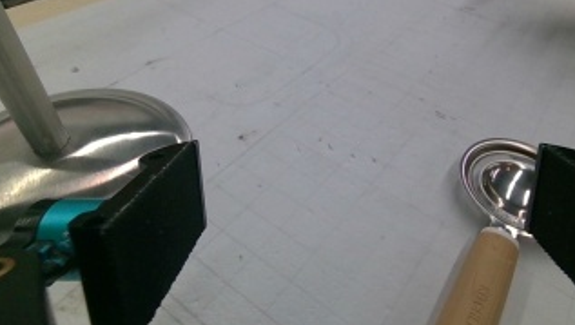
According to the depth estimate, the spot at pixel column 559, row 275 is 19.8 cm from the camera.
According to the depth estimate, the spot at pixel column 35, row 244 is 7.4 cm from the camera.
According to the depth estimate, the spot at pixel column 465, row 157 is 23.8 cm from the camera.
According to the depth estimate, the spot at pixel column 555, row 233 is 8.2 cm from the camera.
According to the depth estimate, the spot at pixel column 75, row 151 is 24.7 cm from the camera.
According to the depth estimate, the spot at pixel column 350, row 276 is 20.0 cm from the camera.
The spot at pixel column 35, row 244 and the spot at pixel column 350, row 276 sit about 15.3 cm from each other.
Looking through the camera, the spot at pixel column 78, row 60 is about 33.2 cm away.
